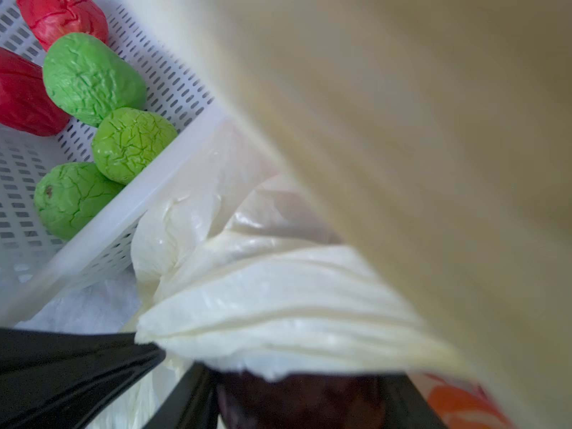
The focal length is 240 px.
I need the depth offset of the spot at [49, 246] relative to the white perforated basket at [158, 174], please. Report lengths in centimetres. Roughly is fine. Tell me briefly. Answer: Around 10 centimeters deeper.
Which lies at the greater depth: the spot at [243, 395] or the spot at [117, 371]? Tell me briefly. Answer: My answer is the spot at [117, 371].
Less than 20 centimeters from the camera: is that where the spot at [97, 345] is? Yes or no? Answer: Yes
